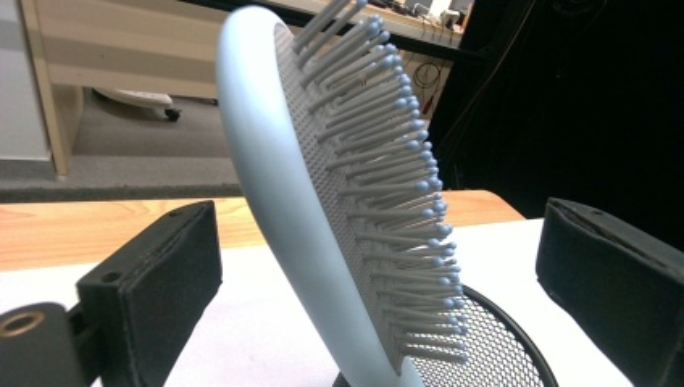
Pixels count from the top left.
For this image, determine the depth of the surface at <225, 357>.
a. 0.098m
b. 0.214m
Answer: b
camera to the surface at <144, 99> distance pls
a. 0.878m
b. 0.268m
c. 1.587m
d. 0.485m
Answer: c
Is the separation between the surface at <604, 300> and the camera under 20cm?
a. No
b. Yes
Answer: b
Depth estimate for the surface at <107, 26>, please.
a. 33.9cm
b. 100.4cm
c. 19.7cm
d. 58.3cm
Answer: b
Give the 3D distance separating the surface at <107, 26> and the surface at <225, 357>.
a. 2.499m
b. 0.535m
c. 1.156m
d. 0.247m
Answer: c
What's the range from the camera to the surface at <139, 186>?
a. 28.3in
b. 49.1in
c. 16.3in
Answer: b
